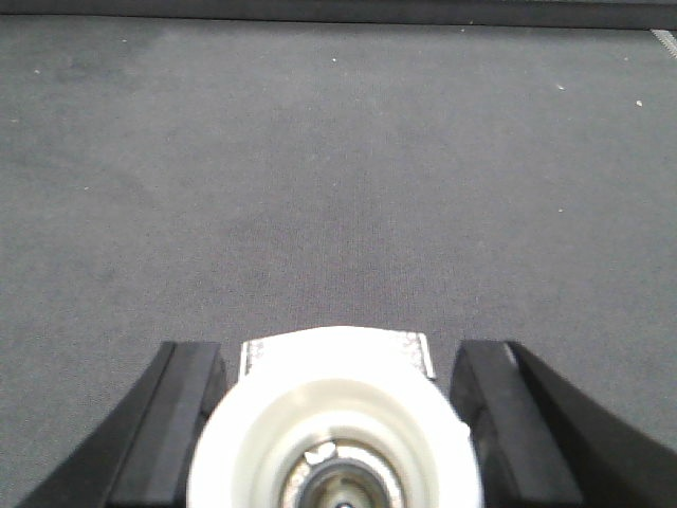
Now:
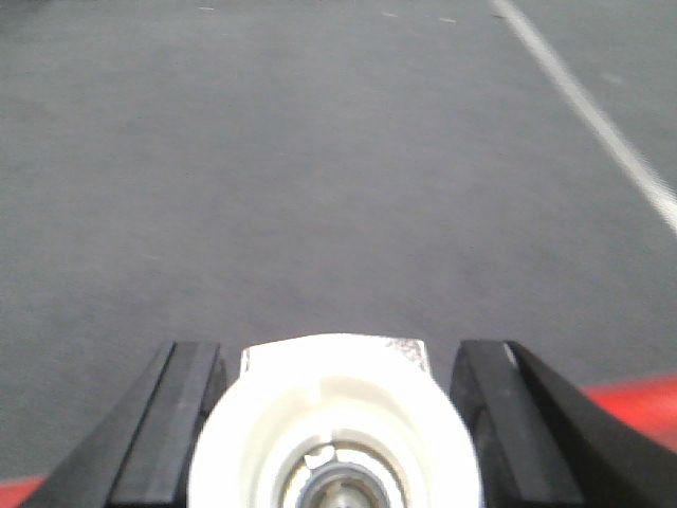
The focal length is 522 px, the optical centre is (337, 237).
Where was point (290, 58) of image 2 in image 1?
[403, 124]
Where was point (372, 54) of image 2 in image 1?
[503, 127]
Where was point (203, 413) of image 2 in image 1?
on the gripper
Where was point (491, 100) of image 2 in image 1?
[660, 210]
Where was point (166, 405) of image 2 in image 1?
moved
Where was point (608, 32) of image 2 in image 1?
out of view
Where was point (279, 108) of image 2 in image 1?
[391, 194]
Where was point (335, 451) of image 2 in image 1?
moved
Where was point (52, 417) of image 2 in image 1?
out of view
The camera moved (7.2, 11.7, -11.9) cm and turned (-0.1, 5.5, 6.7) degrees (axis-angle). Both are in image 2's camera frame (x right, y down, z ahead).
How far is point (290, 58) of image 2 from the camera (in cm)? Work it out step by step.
In image 1: (403, 124)
Lens distortion: small
Corrected for the turn = (403, 124) rotated by (0.1, -5.5, -6.7) degrees = (339, 120)
Parallax in y = 120 − 58 = 62 px
Pixels from centre = 120 − 237 = -117 px
Depth = (focal length × move down − pixels from centre × move ahead) / parallax = (522 × 11.7 − (-117) × (-11.9)) / 62 = (6107.4 − 1392.3) / 62 = 4715.1 / 62 = 76.1 cm
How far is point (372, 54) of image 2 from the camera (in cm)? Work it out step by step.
In image 1: (503, 127)
Lens distortion: small
Corrected for the turn = (503, 127) rotated by (0.1, -5.5, -6.7) degrees = (436, 113)
Parallax in x = 436 − 372 = 64 px
Pixels from centre = 436 − 337 = 99 px
Depth = (focal length × move right − pixels from centre × move ahead) / parallax = (522 × 7.2 − 99 × (-11.9)) / 64 = (3758.4 − (-1178.1)) / 64 = 4936.5 / 64 = 77.1 cm
